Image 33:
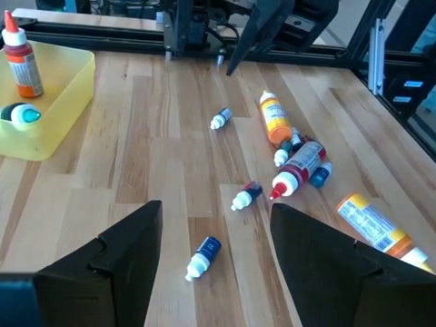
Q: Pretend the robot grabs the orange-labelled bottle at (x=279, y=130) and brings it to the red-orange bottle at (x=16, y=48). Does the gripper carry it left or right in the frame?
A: left
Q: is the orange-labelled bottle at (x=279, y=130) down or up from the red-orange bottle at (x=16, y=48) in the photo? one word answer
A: down
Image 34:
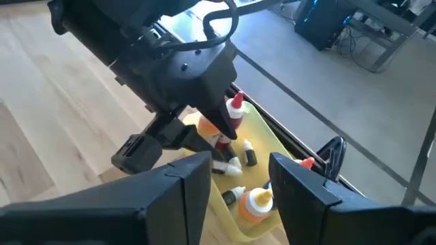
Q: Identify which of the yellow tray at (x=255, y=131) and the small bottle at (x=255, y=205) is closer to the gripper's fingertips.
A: the small bottle
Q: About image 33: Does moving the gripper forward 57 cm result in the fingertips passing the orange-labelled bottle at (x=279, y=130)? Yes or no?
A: yes
